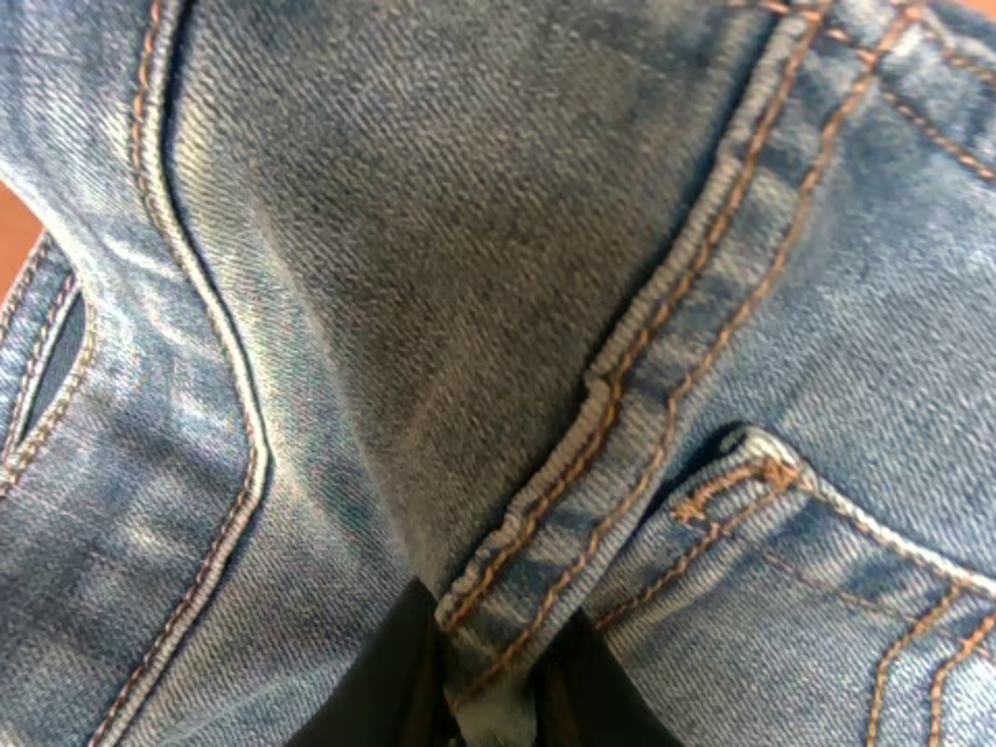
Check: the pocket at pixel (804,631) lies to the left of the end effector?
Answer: nope
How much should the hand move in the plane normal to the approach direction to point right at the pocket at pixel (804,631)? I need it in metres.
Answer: The gripper should go 0.057 m right and 0.023 m down.
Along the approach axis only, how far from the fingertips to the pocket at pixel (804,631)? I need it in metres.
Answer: That'd be 0.018 m.
